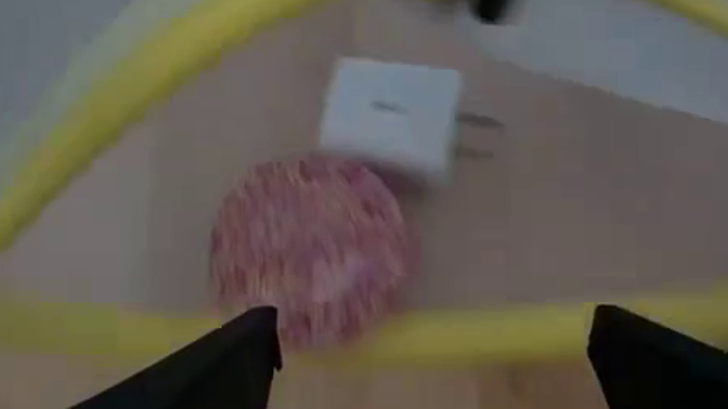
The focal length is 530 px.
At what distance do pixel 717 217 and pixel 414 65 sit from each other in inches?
4.98

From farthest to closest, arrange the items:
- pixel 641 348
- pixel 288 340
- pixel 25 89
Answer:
1. pixel 25 89
2. pixel 288 340
3. pixel 641 348

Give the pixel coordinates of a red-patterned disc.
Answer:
[316, 251]

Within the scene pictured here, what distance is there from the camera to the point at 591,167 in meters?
0.197

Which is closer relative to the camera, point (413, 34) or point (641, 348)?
point (641, 348)

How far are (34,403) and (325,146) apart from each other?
0.152 metres

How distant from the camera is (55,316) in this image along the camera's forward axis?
21.1cm

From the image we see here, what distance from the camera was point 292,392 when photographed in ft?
0.628

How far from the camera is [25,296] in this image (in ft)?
0.703

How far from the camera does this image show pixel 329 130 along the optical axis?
8.38 inches

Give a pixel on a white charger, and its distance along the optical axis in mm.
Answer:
(390, 115), 211 mm

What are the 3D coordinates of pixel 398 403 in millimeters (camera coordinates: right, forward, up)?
(13, 186, -72)

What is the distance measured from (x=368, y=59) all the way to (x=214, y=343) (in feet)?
0.528

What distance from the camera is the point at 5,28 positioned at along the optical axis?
0.247 meters

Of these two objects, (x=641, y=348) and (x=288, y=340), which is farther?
(x=288, y=340)

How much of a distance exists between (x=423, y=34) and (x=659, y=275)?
0.130m

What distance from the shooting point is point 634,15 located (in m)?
0.209

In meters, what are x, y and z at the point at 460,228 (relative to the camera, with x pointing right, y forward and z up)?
(0.036, 0.198, -0.009)

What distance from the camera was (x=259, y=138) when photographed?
0.712 ft
